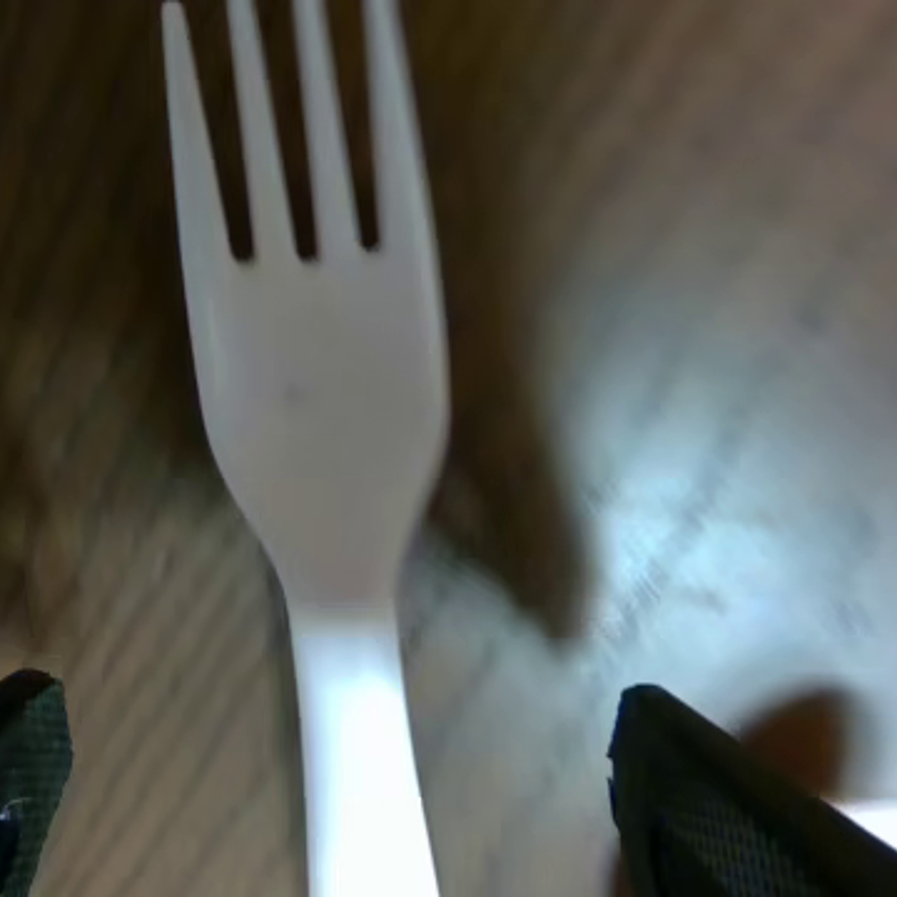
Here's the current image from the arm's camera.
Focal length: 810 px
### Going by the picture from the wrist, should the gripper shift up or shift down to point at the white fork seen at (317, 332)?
up

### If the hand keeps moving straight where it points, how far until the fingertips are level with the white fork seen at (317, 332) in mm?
8

